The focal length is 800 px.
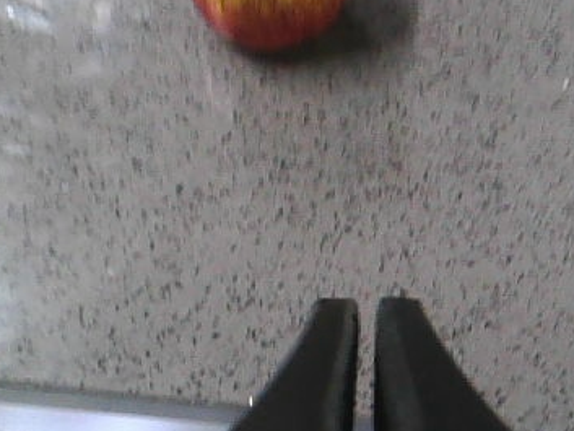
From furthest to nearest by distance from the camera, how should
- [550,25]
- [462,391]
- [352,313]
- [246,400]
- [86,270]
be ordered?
[550,25], [86,270], [246,400], [352,313], [462,391]

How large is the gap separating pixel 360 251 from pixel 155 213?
0.075m

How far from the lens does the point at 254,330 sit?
279mm

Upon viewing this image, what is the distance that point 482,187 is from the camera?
30.0 cm

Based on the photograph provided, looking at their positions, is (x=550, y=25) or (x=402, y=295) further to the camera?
(x=550, y=25)

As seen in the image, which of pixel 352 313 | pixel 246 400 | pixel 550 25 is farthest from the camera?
pixel 550 25

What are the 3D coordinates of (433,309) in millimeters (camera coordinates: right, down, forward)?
(51, 33, 281)

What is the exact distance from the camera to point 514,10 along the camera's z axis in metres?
0.337

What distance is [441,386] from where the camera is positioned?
0.305 feet

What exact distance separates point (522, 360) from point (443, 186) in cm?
7.0

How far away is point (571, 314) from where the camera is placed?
28.0cm

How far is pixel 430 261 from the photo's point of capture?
0.288 meters

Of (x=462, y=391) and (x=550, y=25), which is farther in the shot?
(x=550, y=25)

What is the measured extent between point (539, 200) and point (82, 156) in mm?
172

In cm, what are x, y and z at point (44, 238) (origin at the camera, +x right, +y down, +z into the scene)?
(-8.4, 0.7, 29.6)

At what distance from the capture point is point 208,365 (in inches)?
10.85

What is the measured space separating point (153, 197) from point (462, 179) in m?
0.116

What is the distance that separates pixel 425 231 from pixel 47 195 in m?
0.137

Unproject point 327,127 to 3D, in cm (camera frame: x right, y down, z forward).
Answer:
(1.6, -3.4, 31.2)

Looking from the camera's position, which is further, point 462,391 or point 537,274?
point 537,274

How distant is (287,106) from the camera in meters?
0.316

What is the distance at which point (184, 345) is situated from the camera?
0.913 feet
